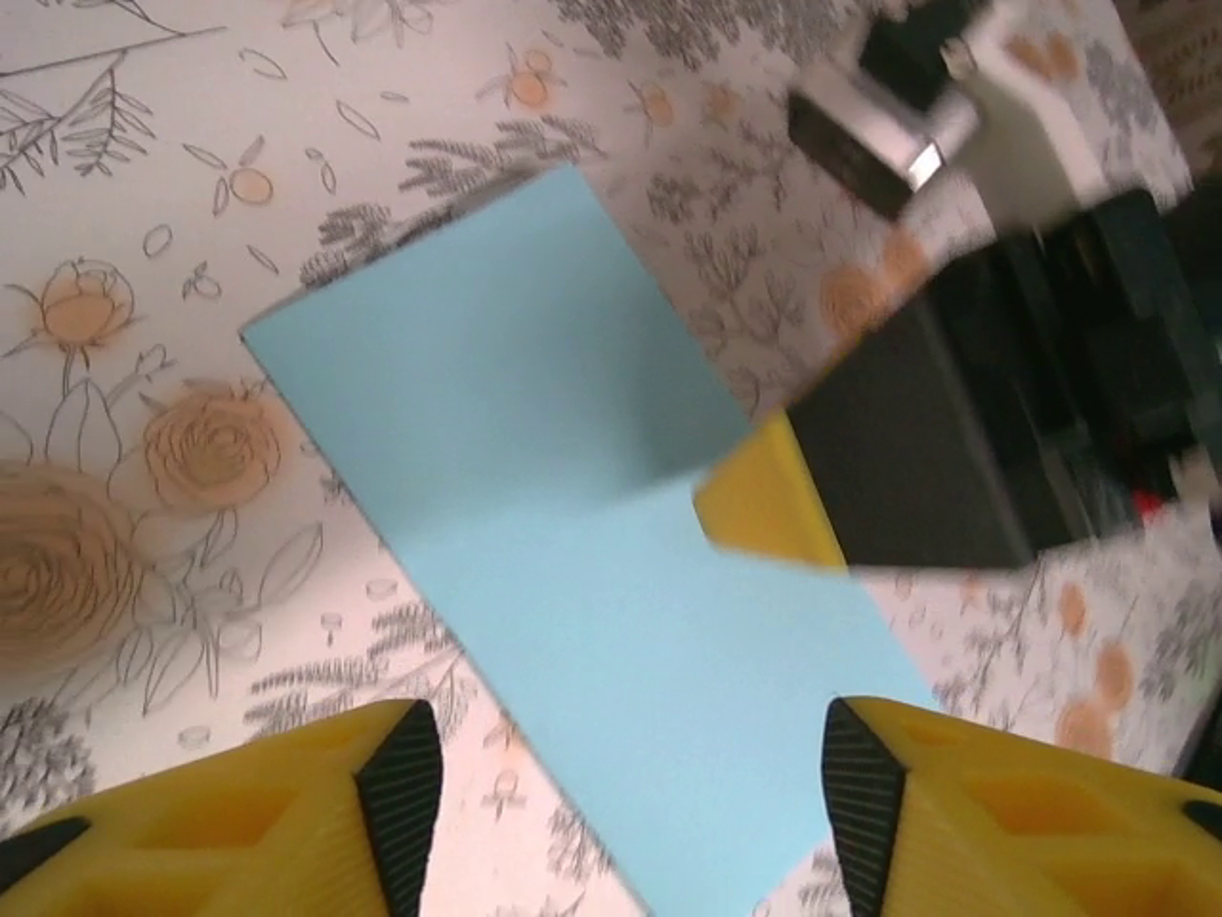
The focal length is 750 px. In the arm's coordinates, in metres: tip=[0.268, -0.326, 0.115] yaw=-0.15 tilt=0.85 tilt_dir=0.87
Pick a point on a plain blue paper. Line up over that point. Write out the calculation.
Plain blue paper: at (516, 405)
Going straight down, the gripper lands at: (417, 694)
Gap right in the image ~ 0.022 m
Gap up in the image ~ 0.075 m
Image right, in the arm's axes = (cos(yaw), sin(yaw)) = (cos(-0.15), sin(-0.15)) = (0.989, -0.149)
Image up, in the arm's axes = (-sin(yaw), cos(yaw)) = (0.149, 0.989)
Move = gap right * image right + gap up * image up = 0.022 * (0.989, -0.149) + 0.075 * (0.149, 0.989) = (0.033, 0.071) m
Goal = tip + move = (0.268, -0.326) + (0.033, 0.071) = (0.301, -0.255) m
Length of the move = sqrt(0.033**2 + 0.071**2) = 0.078 m
Already lined up (within 0.02 m)? 0.078 >= 0.02, so no
